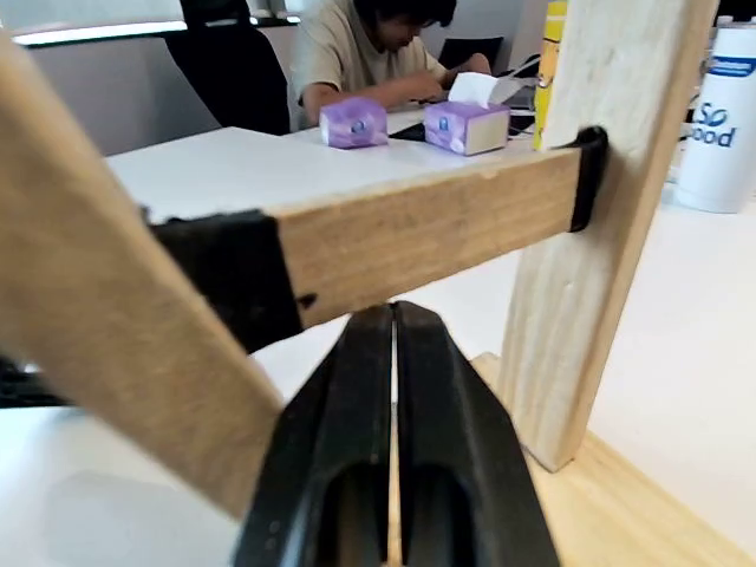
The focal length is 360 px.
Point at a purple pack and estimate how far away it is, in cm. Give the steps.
Pixel: (352, 123)
Edge pixels: (320, 125), (386, 119)
Size in the image = √((386 − 320)² + (125 − 119)²) = 66 px
Physical size ≈ 12.5 cm
Depth = focal length × physical size ÷ size in the image = 360 × 12.5 ÷ 66 = 68.2 cm
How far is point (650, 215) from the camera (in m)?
0.111
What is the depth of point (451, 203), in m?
0.086
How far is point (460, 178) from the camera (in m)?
0.085
